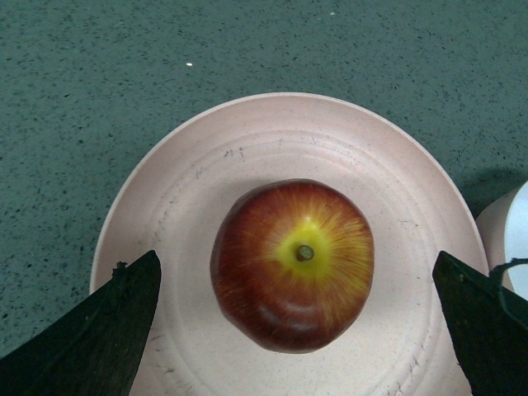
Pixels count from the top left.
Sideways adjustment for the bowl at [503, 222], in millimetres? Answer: Right: 131 mm.
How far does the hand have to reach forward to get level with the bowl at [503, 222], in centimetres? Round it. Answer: 8 cm.
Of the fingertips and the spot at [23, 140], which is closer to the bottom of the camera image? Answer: The fingertips.
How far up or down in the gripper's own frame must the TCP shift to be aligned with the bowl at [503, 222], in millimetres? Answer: Down: 39 mm.
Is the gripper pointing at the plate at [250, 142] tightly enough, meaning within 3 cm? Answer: Yes.
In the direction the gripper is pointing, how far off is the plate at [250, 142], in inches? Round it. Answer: 5 in.
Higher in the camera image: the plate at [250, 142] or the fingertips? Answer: The plate at [250, 142].
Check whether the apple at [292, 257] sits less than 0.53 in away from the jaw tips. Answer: No.
